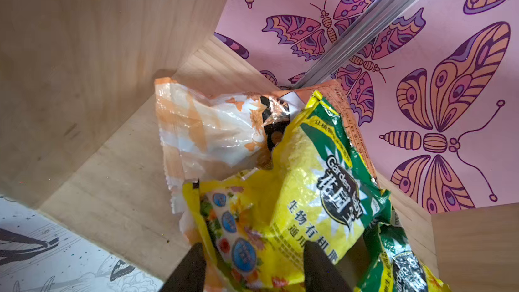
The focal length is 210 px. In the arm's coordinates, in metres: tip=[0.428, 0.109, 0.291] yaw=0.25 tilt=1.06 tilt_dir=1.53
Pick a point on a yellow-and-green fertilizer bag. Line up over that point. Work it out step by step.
Yellow-and-green fertilizer bag: pixel (316, 199)
Spot straight below the gripper: (242, 256)
Offset right in the image ≈ 0.043 m
Offset up in the image ≈ 0.030 m
Image right, in the arm's axes = (cos(yaw), sin(yaw)) = (cos(0.25), sin(0.25)) = (0.969, 0.247)
Image up, in the arm's axes = (-sin(yaw), cos(yaw)) = (-0.247, 0.969)
Move = offset right * image right + offset up * image up = 0.043 * (0.969, 0.247) + 0.030 * (-0.247, 0.969) = (0.034, 0.040) m
New position = tip + move = (0.428, 0.109) + (0.034, 0.040) = (0.462, 0.149) m
Length of the move = sqrt(0.034^2 + 0.040^2) = 0.052 m
Already lined up (within 0.02 m)? 0.052 >= 0.02, so no
